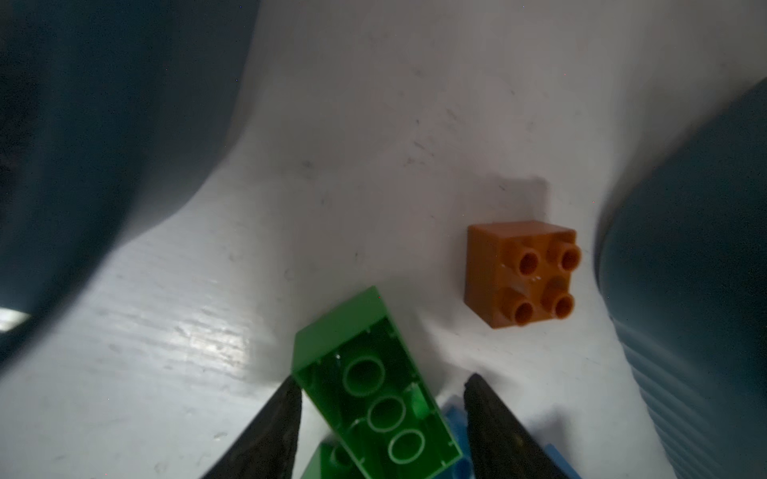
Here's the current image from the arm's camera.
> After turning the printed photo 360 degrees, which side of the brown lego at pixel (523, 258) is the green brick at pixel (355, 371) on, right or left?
Left
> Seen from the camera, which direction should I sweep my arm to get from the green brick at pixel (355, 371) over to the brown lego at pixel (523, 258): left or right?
Right
